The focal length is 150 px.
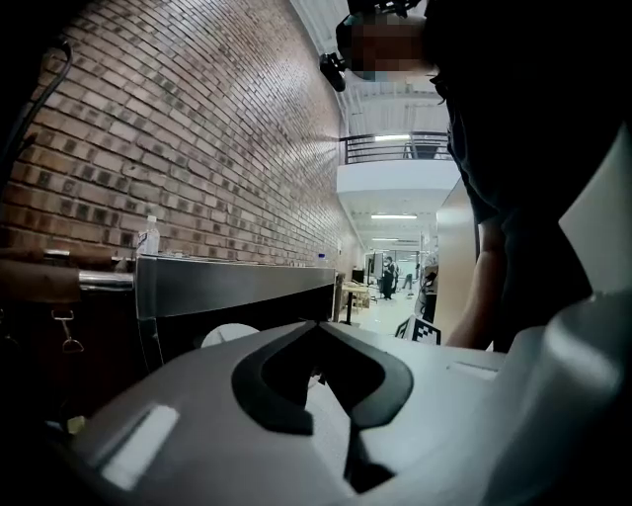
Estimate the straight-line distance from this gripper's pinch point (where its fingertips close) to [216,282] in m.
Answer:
0.200

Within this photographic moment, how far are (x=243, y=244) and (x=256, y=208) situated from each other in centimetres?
25.7

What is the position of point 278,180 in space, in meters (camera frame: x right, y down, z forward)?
(-0.296, -0.567, 1.101)

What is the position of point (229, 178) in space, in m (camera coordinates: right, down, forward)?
(-0.468, -0.396, 0.693)

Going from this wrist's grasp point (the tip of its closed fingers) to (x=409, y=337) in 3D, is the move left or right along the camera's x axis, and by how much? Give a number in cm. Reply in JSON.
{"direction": "right", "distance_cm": 12.1}

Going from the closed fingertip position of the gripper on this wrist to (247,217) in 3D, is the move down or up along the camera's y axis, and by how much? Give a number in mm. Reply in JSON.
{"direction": "up", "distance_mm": 257}

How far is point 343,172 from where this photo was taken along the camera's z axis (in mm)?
2667

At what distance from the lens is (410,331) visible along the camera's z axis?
17.8 cm

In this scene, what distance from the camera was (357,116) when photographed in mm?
3294

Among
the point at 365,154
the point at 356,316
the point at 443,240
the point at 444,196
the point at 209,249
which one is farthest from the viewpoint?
the point at 356,316

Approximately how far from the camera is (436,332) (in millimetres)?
175

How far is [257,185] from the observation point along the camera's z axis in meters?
0.893

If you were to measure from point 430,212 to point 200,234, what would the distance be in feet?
13.464

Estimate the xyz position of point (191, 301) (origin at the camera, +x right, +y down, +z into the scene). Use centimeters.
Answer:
(-18.2, 7.4, 17.4)

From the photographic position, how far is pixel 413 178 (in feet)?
7.144

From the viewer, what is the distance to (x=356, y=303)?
3.855 metres

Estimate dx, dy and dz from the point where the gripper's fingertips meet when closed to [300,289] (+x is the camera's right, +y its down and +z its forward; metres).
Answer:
(-0.057, 0.065, 0.350)

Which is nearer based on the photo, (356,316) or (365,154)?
(365,154)

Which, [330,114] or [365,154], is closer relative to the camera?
[330,114]

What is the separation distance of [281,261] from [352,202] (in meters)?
2.435

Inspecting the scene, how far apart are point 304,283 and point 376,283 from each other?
16.944 feet

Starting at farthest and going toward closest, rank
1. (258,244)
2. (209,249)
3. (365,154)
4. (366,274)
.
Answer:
(366,274) > (365,154) > (258,244) > (209,249)

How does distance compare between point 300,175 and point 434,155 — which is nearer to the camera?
point 300,175

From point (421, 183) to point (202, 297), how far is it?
303.5 centimetres

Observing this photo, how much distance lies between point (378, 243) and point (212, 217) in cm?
517.0

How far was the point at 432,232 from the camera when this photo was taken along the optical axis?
2452 mm

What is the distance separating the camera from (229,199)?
0.711 m
